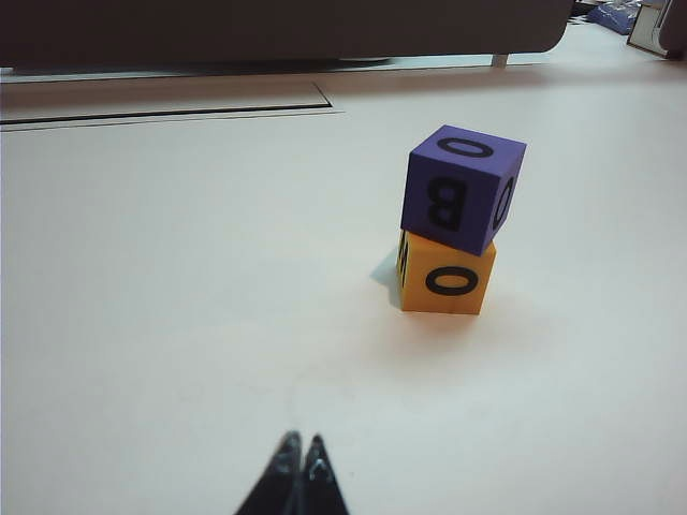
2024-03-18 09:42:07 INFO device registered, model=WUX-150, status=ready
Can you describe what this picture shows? A purple block sits on top of a yellow-orange block on a white surface, with the dark tips of a gripper at the bottom of the view.
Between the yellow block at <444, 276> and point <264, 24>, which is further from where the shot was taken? point <264, 24>
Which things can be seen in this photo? In view are a purple block, a yellow-orange block, a white surface, dark gripper tips, a large dark object along the top edge, and some partly visible items in the top right corner.
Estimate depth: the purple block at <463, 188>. approximately 10.3 inches
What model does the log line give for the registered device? The log line gives the model as WUX-150.
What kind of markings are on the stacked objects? They have black letters or characters on their faces, including an O and an upside-down B.
